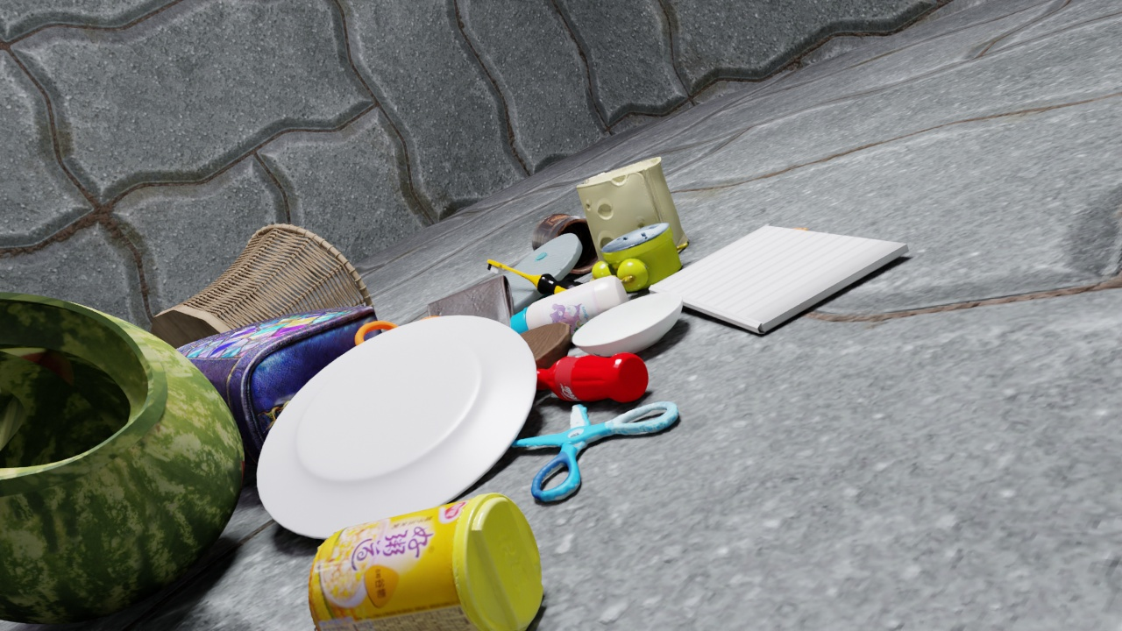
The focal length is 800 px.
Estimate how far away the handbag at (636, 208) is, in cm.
99.1
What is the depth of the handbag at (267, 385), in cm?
81.6
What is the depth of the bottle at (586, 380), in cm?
63.3
